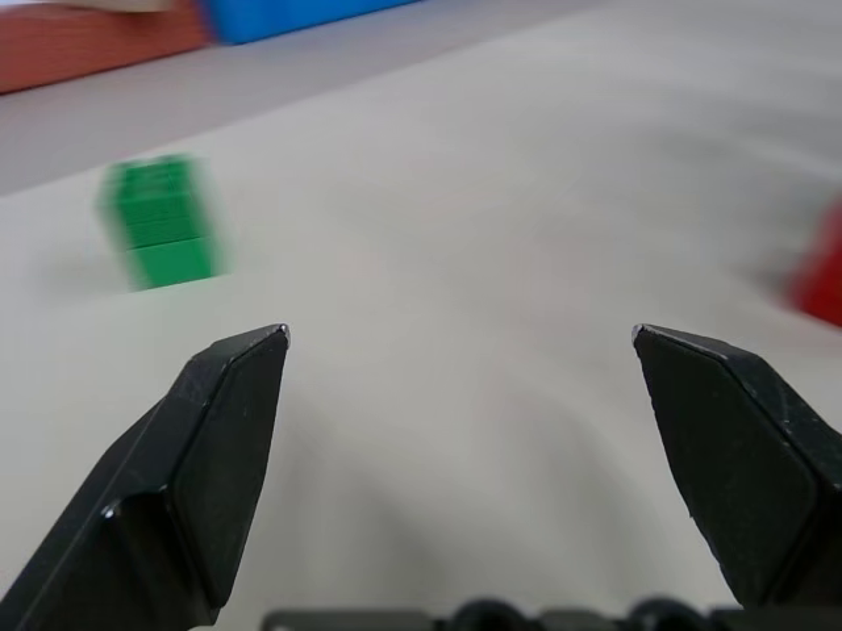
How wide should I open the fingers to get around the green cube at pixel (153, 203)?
32 mm
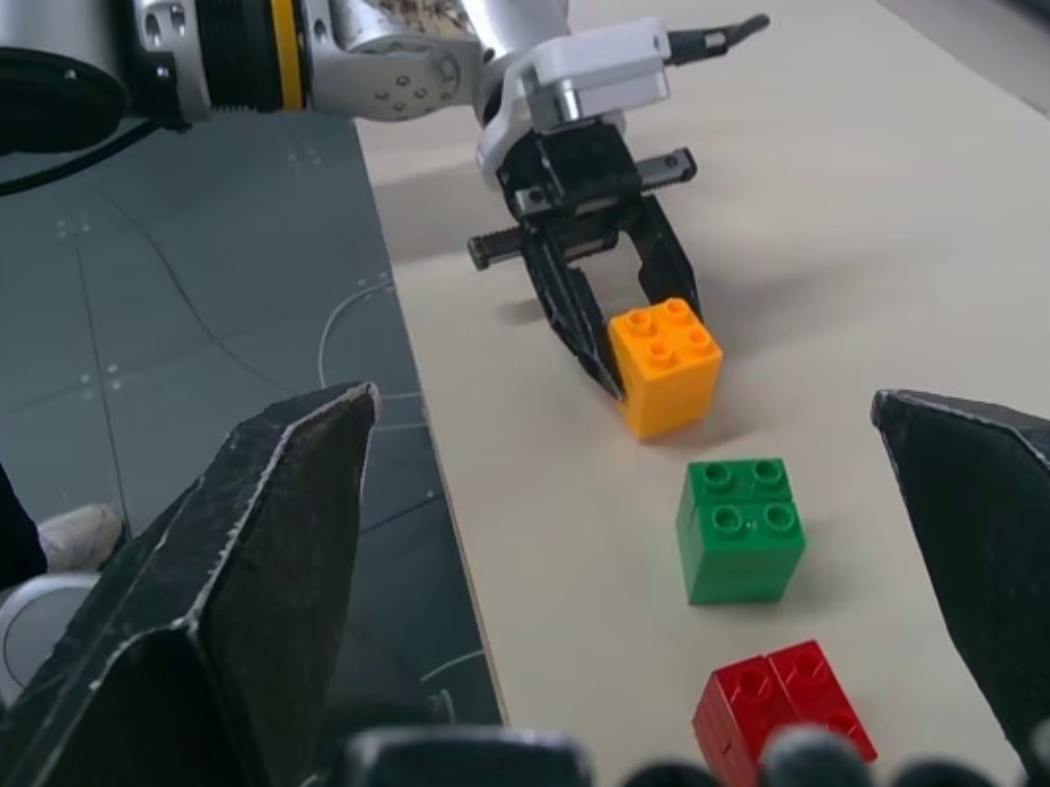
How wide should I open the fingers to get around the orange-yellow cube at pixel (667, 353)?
35 mm
